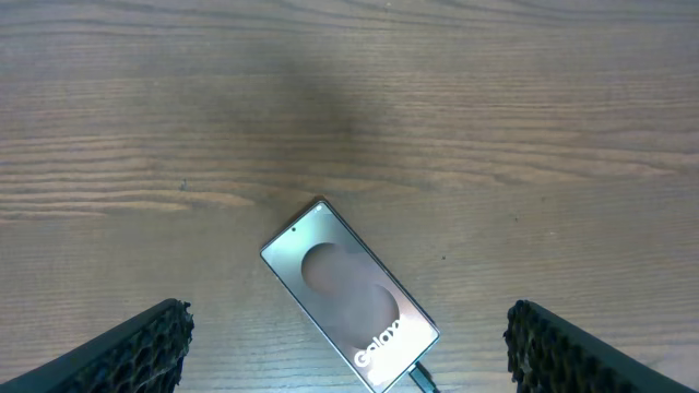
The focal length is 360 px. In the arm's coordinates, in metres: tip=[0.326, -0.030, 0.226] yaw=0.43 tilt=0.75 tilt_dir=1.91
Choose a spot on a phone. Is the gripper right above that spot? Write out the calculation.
Phone: at (365, 312)
Where the gripper would land: (327, 308)
Gap right in the picture ≈ 0.033 m
Gap up in the picture ≈ -0.003 m
Picture right, in the arm's axes = (cos(yaw), sin(yaw)) = (cos(0.43), sin(0.43)) = (0.909, 0.417)
Picture up, in the arm's axes = (-sin(yaw), cos(yaw)) = (-0.417, 0.909)
Move = gap right × picture right + gap up × picture up = 0.033 × (0.909, 0.417) + (-0.003) × (-0.417, 0.909) = (0.031, 0.011) m
Target = tip + move = (0.326, -0.030) + (0.031, 0.011) = (0.357, -0.019) m
Distance to move = √(0.031² + 0.011²) = 0.033 m
Lined up (within 0.02 m)? 0.033 ≥ 0.02, so no
